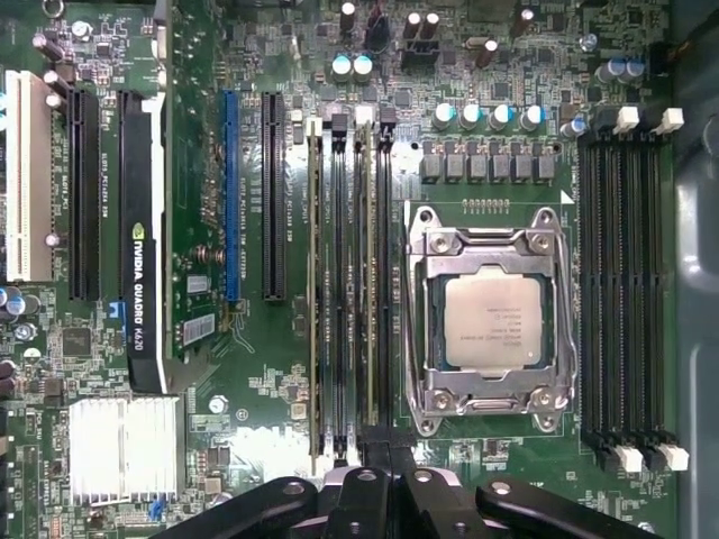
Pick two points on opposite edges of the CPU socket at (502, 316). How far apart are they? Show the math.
True span ≈ 7.6 cm
Endpoints: (403, 319), (569, 315)
Apparent span = √((569 − 403)² + (319 − 315)²) = 166 px
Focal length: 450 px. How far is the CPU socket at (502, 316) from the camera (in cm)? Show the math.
Depth = focal length × true span ÷ apparent span = 450 × 7.6 ÷ 166 = 20.6 cm
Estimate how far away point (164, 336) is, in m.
0.128
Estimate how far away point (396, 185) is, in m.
0.201
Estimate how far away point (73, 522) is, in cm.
19.3
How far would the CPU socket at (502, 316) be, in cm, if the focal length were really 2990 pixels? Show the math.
Depth = focal length × true span ÷ apparent span = 2990 × 7.6 ÷ 166 = 136.9 cm
